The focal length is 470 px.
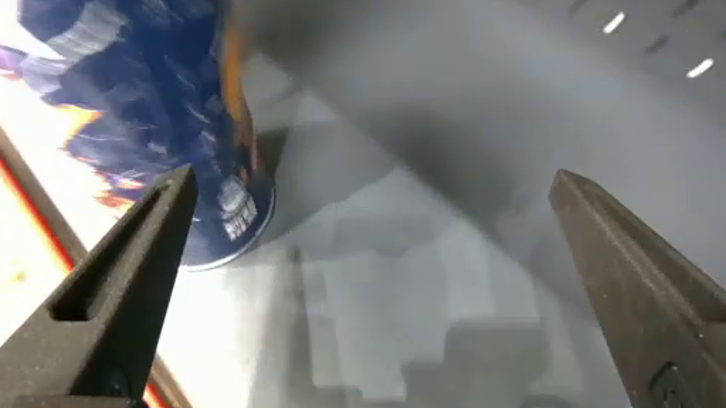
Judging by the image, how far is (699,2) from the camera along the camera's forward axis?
234mm

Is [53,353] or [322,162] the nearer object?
[53,353]

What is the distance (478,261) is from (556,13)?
17.9 centimetres

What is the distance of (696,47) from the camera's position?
248 millimetres

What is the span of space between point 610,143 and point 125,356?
0.869ft

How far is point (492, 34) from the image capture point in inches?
12.02

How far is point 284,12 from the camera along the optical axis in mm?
296

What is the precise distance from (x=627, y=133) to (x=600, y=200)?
19.3 cm

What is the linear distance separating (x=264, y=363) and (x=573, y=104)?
226mm

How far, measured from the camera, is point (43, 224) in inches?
7.85

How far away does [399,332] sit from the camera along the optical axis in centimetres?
19.4

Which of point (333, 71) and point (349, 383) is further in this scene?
point (333, 71)

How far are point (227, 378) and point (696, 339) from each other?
152mm

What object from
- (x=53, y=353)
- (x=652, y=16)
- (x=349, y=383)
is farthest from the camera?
(x=652, y=16)

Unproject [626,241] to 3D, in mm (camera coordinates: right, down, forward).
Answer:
(53, 8, 96)

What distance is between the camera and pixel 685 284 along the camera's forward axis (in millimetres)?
87

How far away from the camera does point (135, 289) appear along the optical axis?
0.273 ft

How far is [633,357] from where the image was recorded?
0.092 metres

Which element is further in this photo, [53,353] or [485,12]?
[485,12]

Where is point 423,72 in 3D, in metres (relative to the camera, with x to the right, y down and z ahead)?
(0.036, -0.080, 0.283)

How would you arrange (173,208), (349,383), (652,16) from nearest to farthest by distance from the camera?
(173,208) → (349,383) → (652,16)

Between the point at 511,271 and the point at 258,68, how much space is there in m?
0.177

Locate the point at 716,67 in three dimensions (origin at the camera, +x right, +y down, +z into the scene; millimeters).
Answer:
(185, -72, 247)
